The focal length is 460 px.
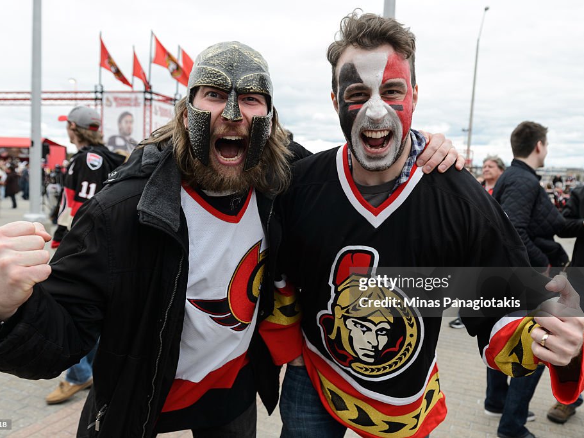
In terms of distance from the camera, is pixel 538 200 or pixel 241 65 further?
pixel 538 200

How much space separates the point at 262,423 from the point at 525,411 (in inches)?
76.0

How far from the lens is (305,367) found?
2372 mm

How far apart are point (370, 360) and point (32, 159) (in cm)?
1082

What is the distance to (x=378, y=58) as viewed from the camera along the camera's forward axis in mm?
2062

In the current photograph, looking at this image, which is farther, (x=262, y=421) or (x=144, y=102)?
(x=144, y=102)

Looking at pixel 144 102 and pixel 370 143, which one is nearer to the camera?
pixel 370 143

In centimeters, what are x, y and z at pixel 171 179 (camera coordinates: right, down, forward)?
(-49, -16, 187)

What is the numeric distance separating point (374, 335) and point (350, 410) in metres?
0.40

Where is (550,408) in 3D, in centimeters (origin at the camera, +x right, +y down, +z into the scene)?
(213, 156, 384)

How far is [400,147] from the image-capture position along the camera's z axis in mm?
2070

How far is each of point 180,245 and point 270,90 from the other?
2.74 feet

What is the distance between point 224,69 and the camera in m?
1.99

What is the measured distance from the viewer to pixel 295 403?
91.8 inches

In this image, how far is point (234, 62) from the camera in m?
2.02

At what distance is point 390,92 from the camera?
6.89ft

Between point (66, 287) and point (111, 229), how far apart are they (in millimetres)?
249

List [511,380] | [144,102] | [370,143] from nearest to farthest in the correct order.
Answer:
[370,143], [511,380], [144,102]

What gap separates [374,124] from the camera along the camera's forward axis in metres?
2.05

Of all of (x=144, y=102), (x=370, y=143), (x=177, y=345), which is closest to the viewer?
(x=177, y=345)

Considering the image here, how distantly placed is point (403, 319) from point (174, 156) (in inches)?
48.1

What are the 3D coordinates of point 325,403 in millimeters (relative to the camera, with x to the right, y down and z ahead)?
(164, 890, 2245)

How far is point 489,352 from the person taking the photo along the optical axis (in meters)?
1.98
